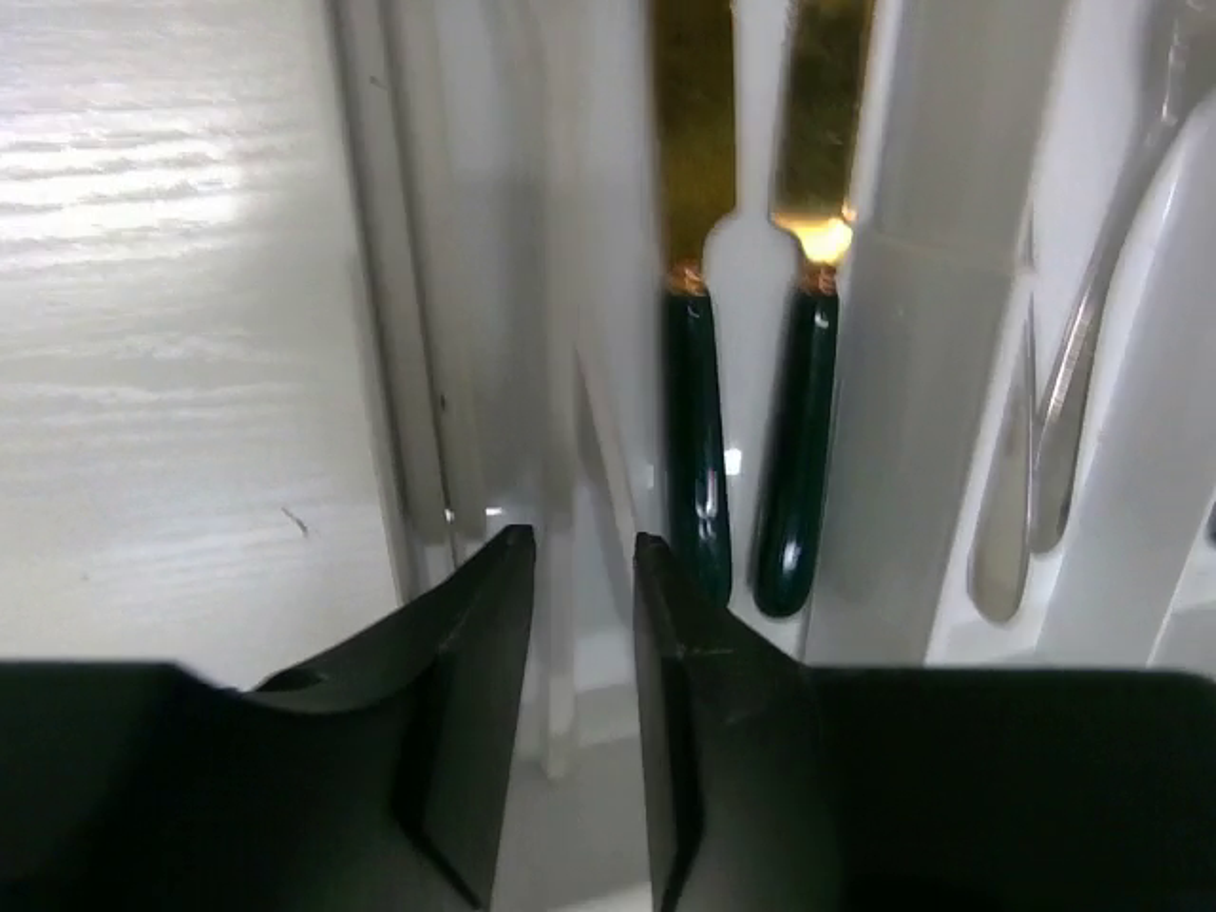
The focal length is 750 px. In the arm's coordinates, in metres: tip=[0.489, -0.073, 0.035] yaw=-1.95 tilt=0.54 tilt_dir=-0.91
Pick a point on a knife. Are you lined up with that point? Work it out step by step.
Knife: at (690, 29)
Where the gripper would land: (560, 511)
Offset right in the picture ≈ 0.024 m
Offset up in the picture ≈ 0.093 m
Picture right, in the arm's axes = (cos(yaw), sin(yaw)) = (cos(-1.95), sin(-1.95)) = (-0.370, -0.929)
Picture up, in the arm's axes = (-sin(yaw), cos(yaw)) = (0.929, -0.370)
Move = offset right · picture right + offset up · picture up = 0.024 · (-0.370, -0.929) + 0.093 · (0.929, -0.370) = (0.078, -0.057) m
Goal = tip + move = (0.489, -0.073) + (0.078, -0.057) = (0.567, -0.130) m
Length of the move = √(0.078² + (-0.057)²) = 0.097 m
Lined up (within 0.02 m)? 0.097 ≥ 0.02, so no
